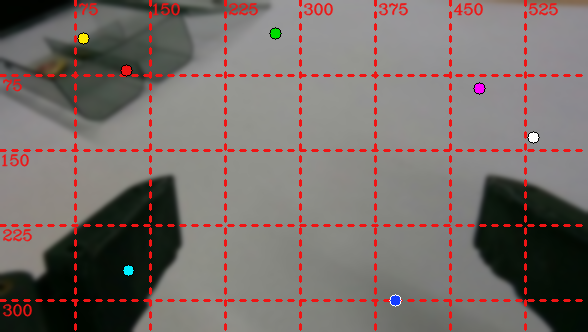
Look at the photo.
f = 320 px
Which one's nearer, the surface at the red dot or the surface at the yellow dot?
surface at the red dot
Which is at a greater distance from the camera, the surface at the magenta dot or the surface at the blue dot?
surface at the magenta dot
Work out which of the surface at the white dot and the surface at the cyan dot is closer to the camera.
surface at the cyan dot
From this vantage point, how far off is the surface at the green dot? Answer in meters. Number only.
0.334
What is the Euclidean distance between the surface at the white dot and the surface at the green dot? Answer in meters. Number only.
0.250
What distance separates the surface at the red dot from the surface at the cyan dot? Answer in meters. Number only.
0.249
